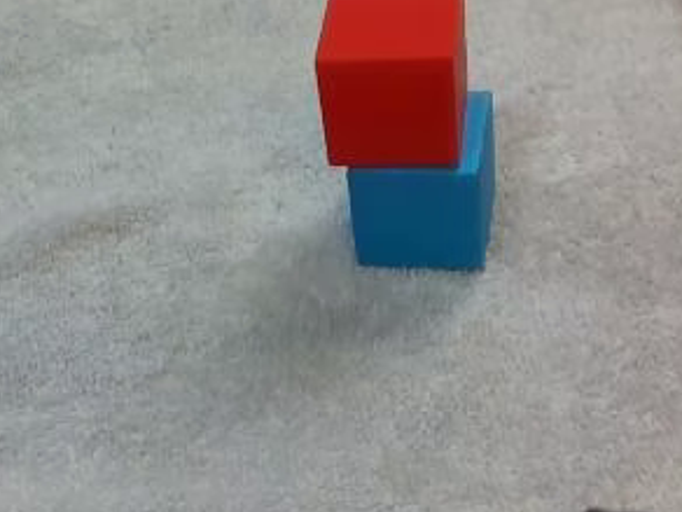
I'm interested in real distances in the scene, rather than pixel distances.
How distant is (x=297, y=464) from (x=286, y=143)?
13.8cm

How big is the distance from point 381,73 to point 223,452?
11.6 centimetres

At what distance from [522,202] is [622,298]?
0.051 m

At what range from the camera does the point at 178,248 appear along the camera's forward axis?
464 mm

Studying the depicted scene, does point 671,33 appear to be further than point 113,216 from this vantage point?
Yes

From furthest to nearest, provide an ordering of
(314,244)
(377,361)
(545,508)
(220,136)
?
(220,136) > (314,244) > (377,361) > (545,508)

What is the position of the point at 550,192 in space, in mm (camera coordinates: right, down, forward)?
(67, -20, 469)

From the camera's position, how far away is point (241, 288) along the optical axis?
448mm

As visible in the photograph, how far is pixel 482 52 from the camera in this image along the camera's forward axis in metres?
0.523

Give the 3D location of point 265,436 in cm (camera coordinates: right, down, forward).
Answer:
(-2.2, 5.2, 40.7)

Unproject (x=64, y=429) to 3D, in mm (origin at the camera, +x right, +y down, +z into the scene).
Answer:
(-82, 51, 414)

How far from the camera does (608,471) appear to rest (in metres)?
0.391

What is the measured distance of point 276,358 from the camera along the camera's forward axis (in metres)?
0.427

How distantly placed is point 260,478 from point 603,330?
0.363 feet

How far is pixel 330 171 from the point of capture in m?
0.485

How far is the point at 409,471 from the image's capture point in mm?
395

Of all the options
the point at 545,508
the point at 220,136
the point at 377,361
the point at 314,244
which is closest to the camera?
the point at 545,508

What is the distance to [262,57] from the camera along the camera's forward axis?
1.744ft

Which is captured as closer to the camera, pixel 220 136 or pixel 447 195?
pixel 447 195

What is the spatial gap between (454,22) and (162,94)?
148 millimetres

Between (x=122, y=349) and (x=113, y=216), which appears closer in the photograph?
(x=122, y=349)

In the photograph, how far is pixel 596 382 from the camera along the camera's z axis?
413 millimetres

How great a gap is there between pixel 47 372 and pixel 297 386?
0.078 metres
